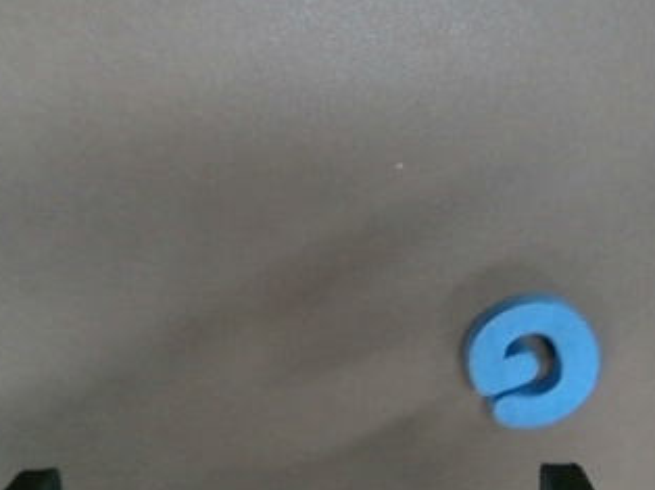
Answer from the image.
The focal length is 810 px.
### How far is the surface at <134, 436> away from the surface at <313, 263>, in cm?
6.2 centimeters

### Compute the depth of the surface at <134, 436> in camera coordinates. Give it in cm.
20.5 centimeters

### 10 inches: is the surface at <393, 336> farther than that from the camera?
no

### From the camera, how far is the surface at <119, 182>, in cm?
19.1 centimeters

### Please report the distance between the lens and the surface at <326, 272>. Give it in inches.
7.8 inches

